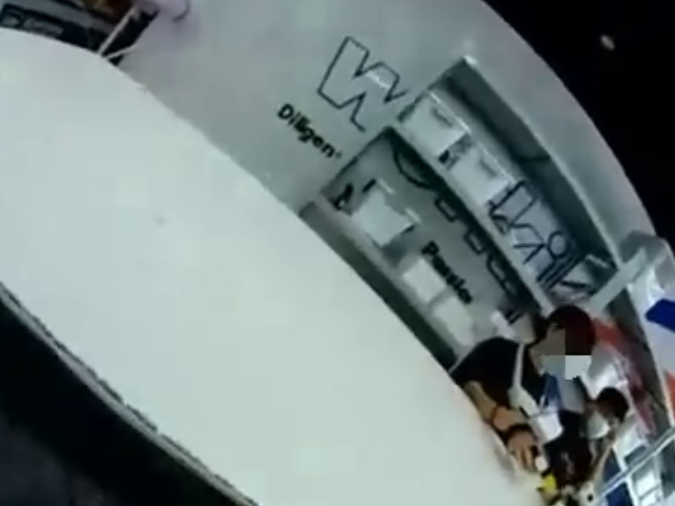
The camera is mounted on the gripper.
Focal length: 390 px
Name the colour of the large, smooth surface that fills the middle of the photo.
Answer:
White
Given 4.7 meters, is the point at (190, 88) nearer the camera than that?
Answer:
yes
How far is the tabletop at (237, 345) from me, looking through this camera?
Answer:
0.30 meters
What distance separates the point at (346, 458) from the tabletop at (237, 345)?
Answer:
0.13 meters
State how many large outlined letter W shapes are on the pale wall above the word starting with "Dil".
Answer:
There is one large outlined W.
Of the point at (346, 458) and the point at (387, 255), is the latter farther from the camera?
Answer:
yes
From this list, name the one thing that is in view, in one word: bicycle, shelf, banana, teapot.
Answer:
Shelf
